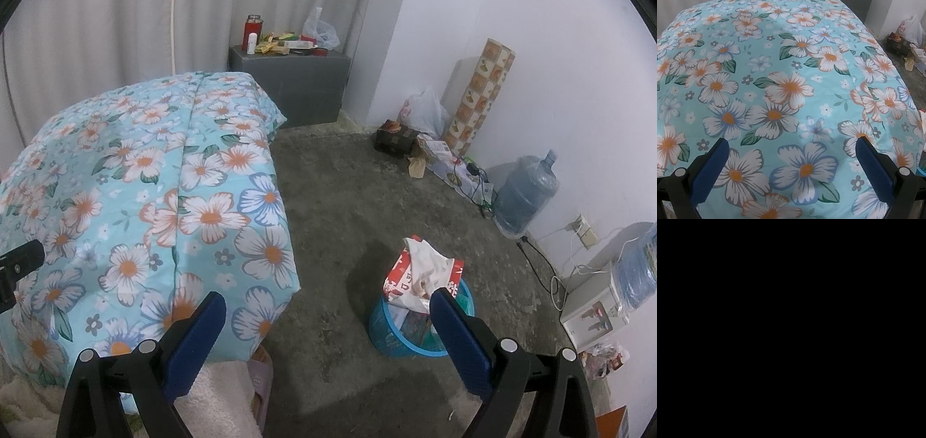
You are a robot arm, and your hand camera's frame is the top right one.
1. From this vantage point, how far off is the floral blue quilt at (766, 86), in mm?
About 234 mm.
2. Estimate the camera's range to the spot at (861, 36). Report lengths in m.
About 0.334 m.
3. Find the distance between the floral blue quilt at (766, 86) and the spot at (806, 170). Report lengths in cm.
About 13.2 cm.
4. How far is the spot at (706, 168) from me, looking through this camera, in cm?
About 7.4 cm.
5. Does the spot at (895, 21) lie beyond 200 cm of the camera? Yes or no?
No.
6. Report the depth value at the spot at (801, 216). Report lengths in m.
About 0.145 m.
